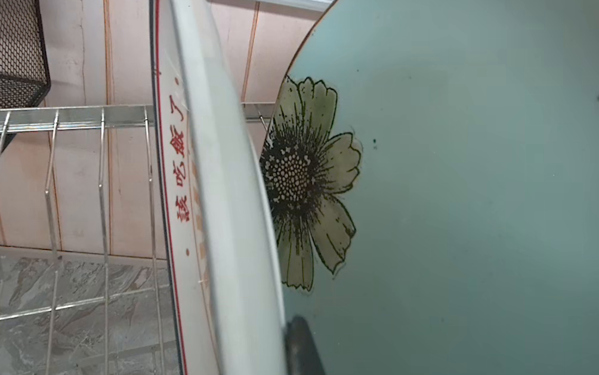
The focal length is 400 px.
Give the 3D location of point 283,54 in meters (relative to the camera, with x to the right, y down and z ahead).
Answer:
(-0.018, -0.130, 0.397)

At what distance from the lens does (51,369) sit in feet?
1.420

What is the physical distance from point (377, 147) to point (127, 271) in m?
0.454

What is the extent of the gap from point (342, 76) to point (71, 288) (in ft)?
1.511

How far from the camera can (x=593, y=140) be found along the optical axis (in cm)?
9.4

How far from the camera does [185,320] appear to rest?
0.193 metres

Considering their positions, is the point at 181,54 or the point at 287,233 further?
the point at 287,233

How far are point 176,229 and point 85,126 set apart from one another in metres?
0.080

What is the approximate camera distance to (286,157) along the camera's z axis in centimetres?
21.8

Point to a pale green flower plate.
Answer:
(529, 196)

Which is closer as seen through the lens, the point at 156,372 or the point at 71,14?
the point at 71,14

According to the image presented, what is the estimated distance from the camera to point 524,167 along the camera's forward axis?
11.0cm

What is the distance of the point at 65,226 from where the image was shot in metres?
0.515

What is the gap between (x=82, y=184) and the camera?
0.476 metres

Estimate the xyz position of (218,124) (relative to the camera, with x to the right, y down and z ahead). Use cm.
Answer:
(-1.5, -1.1, 6.9)

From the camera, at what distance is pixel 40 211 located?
0.494 metres

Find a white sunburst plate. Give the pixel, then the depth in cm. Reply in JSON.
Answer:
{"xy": [219, 165], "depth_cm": 6.7}

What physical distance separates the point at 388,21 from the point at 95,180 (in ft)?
1.439

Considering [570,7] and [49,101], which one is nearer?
[570,7]
